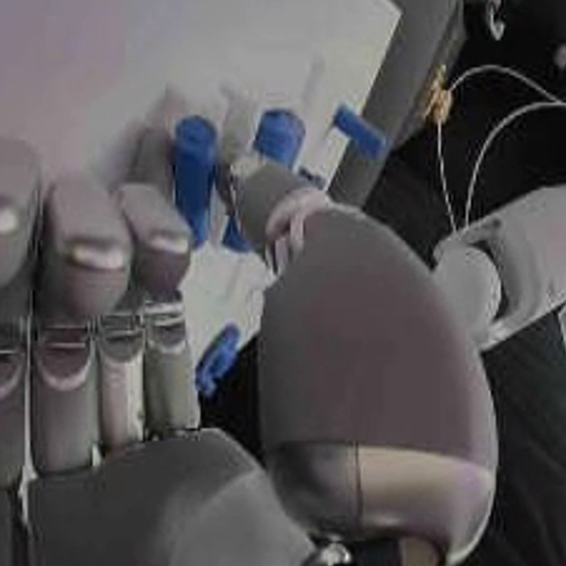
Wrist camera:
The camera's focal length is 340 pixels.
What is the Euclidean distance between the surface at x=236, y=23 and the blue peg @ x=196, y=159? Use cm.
5.0 cm.
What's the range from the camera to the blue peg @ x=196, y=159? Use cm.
11.0 cm.
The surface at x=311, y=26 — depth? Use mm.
162 mm.
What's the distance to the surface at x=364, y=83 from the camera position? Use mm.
287 mm.
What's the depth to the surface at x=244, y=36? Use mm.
124 mm.
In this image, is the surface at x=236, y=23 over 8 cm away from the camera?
Yes.
